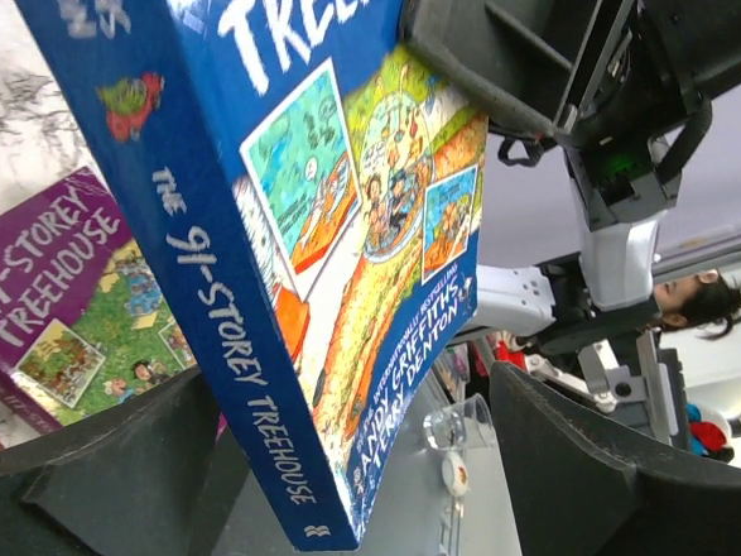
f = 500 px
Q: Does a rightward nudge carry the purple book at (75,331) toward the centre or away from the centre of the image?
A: Toward the centre
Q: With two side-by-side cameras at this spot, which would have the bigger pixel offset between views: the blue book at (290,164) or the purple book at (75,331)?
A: The blue book
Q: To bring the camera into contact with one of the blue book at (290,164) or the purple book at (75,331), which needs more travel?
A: The purple book
